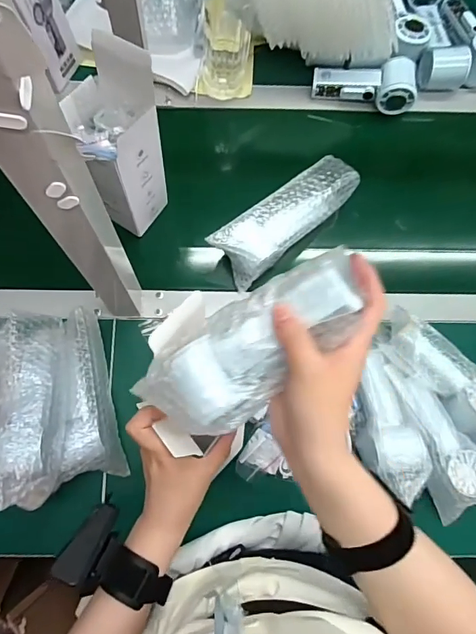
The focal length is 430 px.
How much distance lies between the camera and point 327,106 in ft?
2.290

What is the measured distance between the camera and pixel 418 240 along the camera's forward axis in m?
1.506

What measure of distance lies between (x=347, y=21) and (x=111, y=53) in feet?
1.110

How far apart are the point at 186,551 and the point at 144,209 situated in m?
0.428

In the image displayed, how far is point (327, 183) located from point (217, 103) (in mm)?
244

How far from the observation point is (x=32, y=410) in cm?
43.7

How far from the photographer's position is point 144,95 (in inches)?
17.51

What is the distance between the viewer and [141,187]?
546mm

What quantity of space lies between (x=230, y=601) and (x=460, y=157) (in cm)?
137.8

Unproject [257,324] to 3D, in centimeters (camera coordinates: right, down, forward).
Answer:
(1.3, 0.6, 29.5)

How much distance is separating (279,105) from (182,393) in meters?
0.563

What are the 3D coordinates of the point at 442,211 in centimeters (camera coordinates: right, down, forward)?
(64.9, -33.5, 141.9)

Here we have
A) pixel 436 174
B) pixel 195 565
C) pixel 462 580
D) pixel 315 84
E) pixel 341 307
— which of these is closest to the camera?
pixel 341 307

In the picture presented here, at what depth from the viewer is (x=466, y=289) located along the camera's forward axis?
37.85 inches

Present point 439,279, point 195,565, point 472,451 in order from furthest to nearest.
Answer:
point 439,279, point 472,451, point 195,565

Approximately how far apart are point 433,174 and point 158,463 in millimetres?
1345

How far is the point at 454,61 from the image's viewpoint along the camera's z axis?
669mm

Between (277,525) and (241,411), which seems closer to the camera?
(241,411)

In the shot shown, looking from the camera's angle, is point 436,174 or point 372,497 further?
point 436,174

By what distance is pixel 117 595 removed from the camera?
33.8cm

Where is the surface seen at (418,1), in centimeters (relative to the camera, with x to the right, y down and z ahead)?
(29.4, -51.9, 74.1)

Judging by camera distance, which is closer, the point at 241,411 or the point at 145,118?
the point at 241,411

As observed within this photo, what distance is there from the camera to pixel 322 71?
673mm
